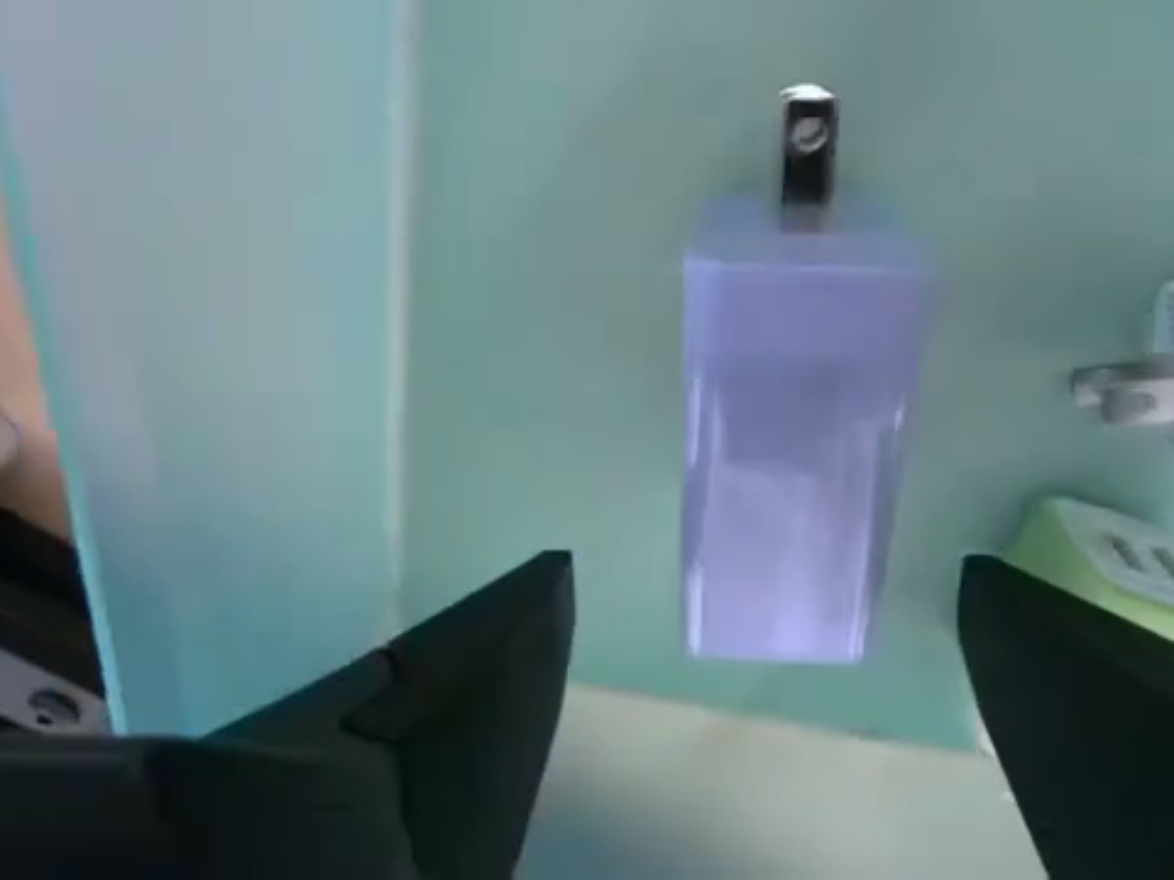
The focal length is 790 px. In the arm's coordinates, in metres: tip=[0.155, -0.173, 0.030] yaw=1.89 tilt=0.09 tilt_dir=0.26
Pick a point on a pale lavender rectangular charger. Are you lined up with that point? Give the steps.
Pale lavender rectangular charger: pixel (793, 429)
Going straight down, the gripper lands at: (762, 582)
Gap right in the picture ≈ 0.003 m
Gap up in the picture ≈ 0.023 m
Picture right, in the arm's axes = (cos(yaw), sin(yaw)) = (cos(1.89), sin(1.89)) = (-0.314, 0.949)
Picture up, in the arm's axes = (-sin(yaw), cos(yaw)) = (-0.949, -0.314)
Move = gap right · picture right + gap up · picture up = 0.003 · (-0.314, 0.949) + 0.023 · (-0.949, -0.314) = (-0.023, -0.004) m
Goal = tip + move = (0.155, -0.173) + (-0.023, -0.004) = (0.132, -0.177) m
Length of the move = √((-0.023)² + (-0.004)²) = 0.023 m
Lined up (within 0.02 m)? 0.023 ≥ 0.02, so no
